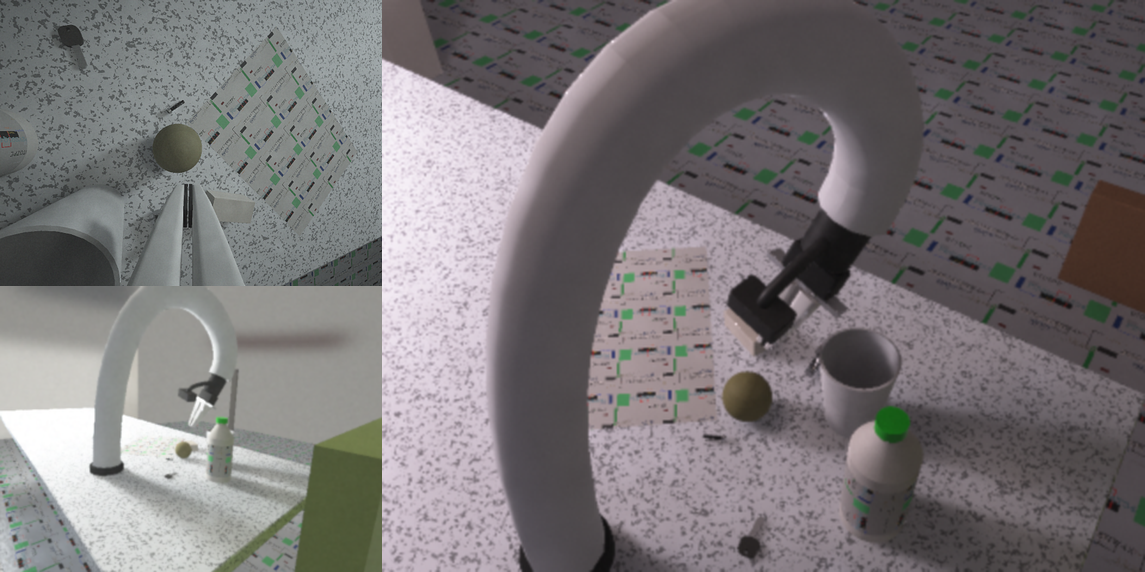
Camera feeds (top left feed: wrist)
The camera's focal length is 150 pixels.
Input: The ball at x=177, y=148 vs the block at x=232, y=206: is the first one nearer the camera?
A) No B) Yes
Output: B
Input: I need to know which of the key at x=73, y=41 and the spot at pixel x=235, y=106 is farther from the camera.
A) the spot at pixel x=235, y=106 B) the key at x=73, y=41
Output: A
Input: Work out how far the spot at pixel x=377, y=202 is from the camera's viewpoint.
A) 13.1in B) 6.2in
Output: A
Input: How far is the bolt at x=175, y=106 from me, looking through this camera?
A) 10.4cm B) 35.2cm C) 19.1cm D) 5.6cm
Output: C
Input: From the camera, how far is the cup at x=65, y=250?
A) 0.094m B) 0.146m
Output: B
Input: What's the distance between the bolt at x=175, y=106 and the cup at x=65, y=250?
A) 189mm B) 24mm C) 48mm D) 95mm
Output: A
